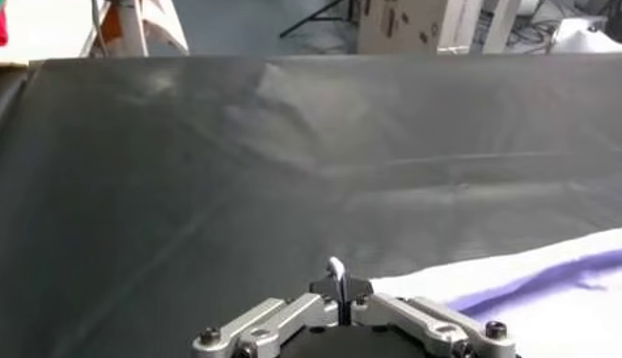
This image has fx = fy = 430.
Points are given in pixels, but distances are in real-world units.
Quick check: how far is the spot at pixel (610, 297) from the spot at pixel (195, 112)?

I get 13.1 in.

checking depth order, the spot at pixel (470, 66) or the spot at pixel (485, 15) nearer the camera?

The spot at pixel (470, 66) is closest.

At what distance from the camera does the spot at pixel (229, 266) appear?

Roughly 10.2 in from the viewpoint.

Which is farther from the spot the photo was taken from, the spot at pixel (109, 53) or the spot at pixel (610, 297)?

That's the spot at pixel (109, 53).

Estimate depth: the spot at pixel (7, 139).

Around 13.0 in.

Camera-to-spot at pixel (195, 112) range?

14.6 in from the camera.

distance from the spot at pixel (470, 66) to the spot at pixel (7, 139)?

About 17.2 in.

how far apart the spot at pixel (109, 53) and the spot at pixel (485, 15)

They're about 95.5 in apart.

